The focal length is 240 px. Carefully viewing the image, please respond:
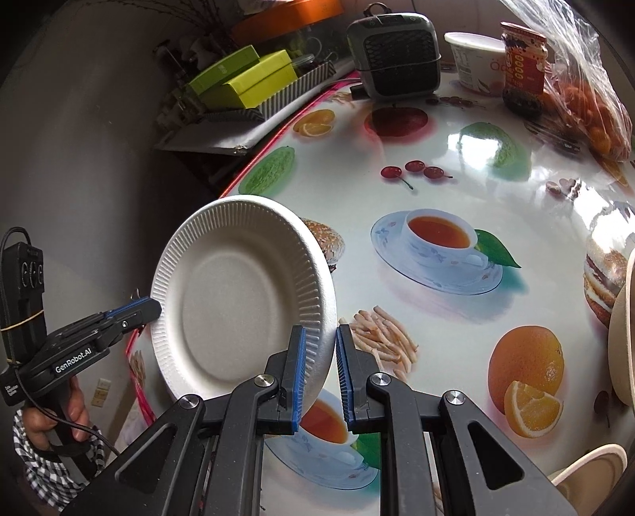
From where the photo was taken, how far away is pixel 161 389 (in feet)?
0.679

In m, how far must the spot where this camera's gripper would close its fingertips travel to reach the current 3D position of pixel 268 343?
0.036

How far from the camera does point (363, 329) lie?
0.164 meters

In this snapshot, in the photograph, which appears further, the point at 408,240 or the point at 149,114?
the point at 149,114

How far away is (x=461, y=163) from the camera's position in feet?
0.633

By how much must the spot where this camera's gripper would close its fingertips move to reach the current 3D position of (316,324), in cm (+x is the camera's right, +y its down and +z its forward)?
(-0.1, -0.8, -0.3)

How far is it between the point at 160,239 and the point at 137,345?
2.883ft

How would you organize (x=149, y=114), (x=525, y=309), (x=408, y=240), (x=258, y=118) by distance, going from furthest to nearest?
(x=149, y=114), (x=258, y=118), (x=408, y=240), (x=525, y=309)

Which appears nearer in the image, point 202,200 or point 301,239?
point 301,239

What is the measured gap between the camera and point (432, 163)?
0.206 metres

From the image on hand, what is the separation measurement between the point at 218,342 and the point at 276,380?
9.6cm

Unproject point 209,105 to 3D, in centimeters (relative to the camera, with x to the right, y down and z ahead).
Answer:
(-29.5, -44.9, 51.0)

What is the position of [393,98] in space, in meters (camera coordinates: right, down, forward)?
(0.107, -0.242, 0.271)

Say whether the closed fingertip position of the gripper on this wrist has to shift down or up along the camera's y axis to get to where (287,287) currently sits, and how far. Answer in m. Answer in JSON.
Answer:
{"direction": "up", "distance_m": 0.026}

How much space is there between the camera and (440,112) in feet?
0.782

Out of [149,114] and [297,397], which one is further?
[149,114]

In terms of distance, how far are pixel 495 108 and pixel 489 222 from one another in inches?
8.54

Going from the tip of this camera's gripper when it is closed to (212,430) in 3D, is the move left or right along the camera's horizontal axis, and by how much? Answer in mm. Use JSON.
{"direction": "left", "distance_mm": 36}

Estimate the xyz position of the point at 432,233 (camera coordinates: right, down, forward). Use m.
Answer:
(0.090, -0.028, 0.175)

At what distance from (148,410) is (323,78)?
0.661 m

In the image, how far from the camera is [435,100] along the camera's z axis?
25.5 cm

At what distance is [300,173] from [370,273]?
0.506 feet

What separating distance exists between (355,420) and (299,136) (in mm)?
337

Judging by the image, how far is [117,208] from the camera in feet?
2.427

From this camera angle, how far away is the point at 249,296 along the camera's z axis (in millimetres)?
158

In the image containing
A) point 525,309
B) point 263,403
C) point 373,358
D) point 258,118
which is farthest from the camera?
point 258,118

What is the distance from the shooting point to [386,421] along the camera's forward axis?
6.1 cm
